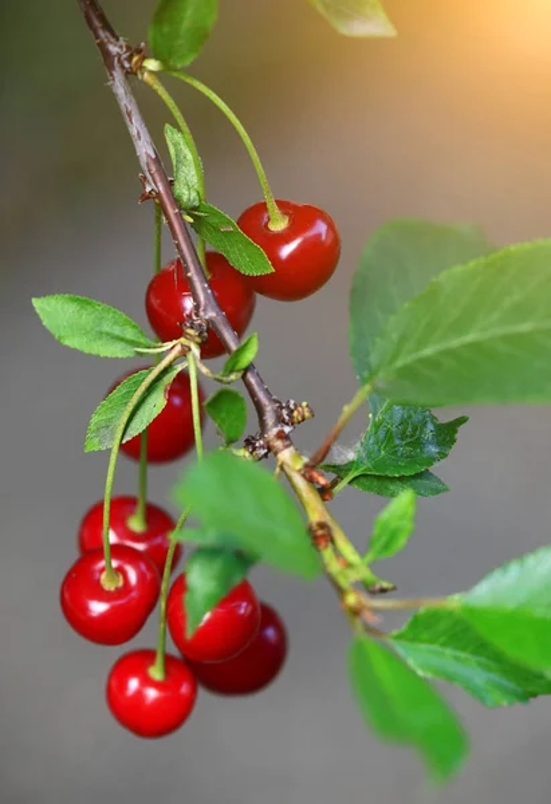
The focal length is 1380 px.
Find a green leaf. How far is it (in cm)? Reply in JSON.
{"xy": [401, 275], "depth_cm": 24.2}
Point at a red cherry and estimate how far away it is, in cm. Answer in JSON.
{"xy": [181, 302], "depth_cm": 28.5}
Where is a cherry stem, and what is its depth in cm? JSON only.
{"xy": [110, 477], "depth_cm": 26.8}
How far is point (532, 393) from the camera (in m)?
0.211
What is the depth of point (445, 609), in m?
0.224
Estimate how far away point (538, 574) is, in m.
0.224
